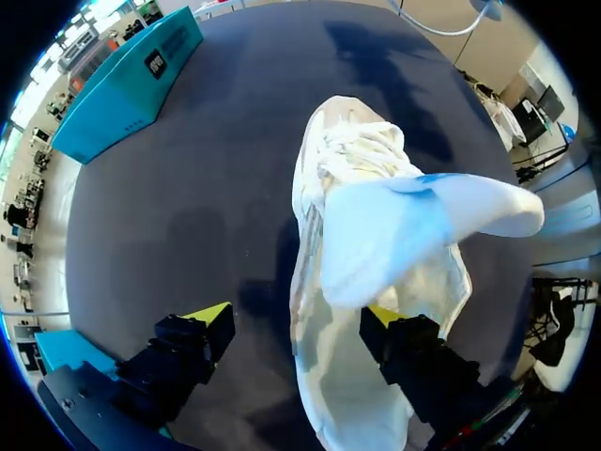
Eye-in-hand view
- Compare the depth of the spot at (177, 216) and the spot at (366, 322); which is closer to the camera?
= spot at (366, 322)
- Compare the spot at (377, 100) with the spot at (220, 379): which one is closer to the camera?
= spot at (220, 379)
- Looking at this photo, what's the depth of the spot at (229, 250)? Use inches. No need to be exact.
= 7
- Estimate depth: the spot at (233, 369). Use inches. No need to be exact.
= 6
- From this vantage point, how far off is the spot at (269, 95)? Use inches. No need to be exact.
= 9
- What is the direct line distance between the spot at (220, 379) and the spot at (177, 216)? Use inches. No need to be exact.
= 8
